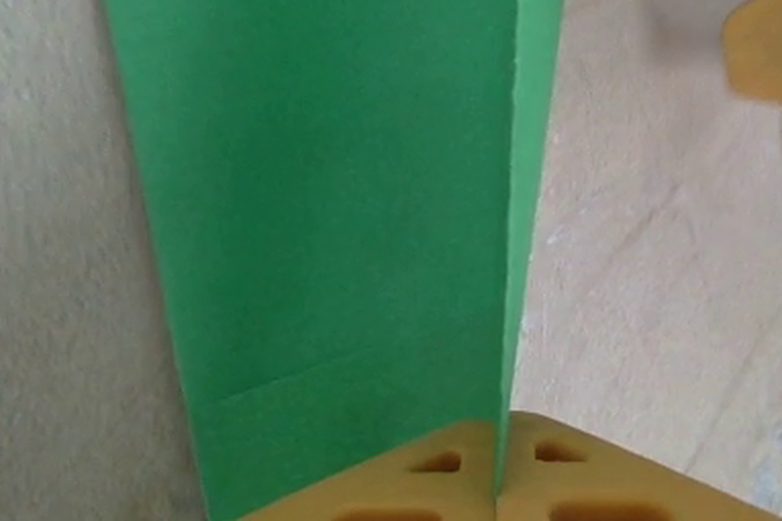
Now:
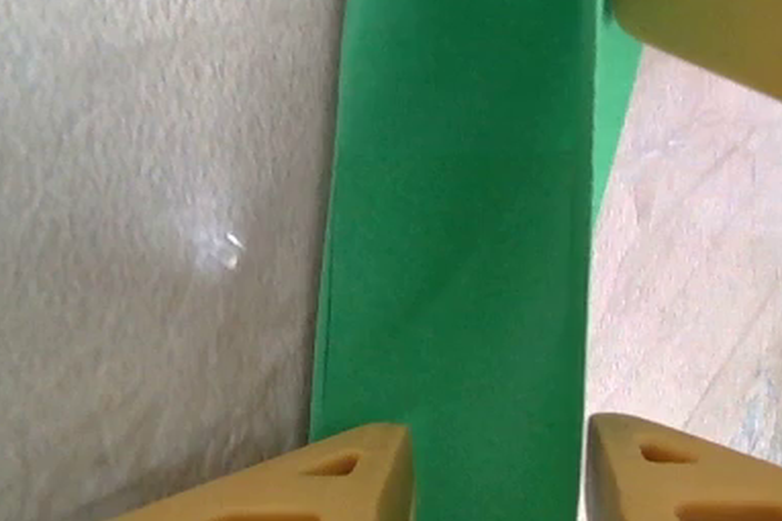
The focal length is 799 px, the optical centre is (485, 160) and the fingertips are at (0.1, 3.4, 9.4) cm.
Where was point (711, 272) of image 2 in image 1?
[654, 353]
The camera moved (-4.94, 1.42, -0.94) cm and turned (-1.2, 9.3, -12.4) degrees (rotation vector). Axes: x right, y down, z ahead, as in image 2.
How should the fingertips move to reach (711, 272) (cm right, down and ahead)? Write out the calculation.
Same point in image 1: (654, 353)
Lens distortion: small
With the camera's turn undone = (654, 353) rotated by (1.2, -9.3, 12.4) degrees = (480, 350)
Disparity in x = 480 − 711 = -231 px
Pixels from centre = 480 − 485 = -5 px
Depth = (focal length × move right − pixels from centre × move ahead) / disparity = (799 × (-4.94) − (-5) × (-0.94)) / (-231) = (-3947.06 − 4.7) / (-231) = -3951.76 / (-231) = 17.1 cm
Right of the camera = (x − centre x) × depth / focal length = (711 − 485) × 17.1 / 799 = 4.8 cm
Down from the camera = (y − centre y) × depth / focal length = (272 − 160) × 17.1 / 799 = 2.4 cm
From the fingertips = (right, down, depth) − fingertips = (4.8, 2.4, 17.1) − (0.1, 3.4, 9.4) = (4.7, -1.0, 7.7) cm
Is that point where the fingertips would close? no
